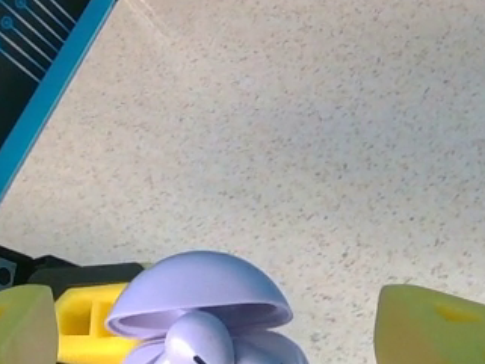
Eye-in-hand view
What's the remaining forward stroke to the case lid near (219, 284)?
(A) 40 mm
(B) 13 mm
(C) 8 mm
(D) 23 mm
A
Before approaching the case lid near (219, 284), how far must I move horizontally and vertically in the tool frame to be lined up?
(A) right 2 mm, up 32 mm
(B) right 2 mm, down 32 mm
B
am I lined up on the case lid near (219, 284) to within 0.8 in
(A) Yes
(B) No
B
